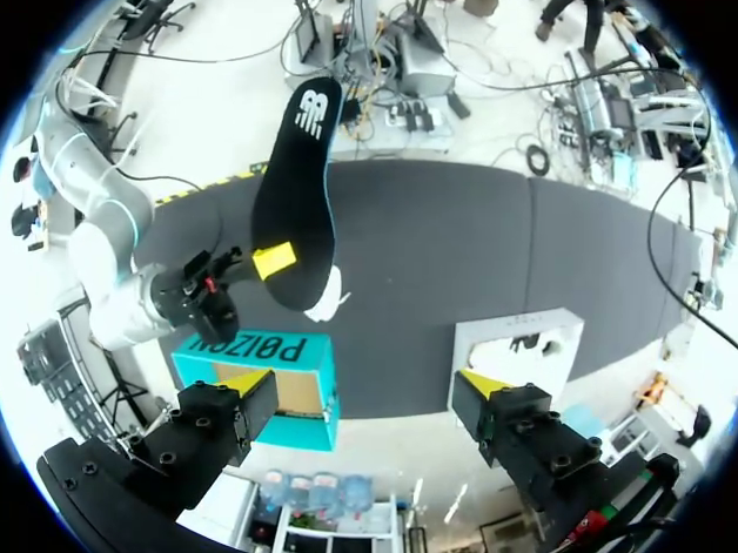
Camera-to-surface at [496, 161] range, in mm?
1181

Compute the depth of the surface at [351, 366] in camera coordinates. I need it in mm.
627

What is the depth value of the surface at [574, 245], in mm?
538

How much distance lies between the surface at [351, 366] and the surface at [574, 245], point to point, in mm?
729

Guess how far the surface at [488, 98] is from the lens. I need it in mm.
1070

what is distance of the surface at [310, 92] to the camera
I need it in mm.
222

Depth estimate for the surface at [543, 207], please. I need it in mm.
517

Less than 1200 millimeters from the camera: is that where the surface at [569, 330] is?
Yes

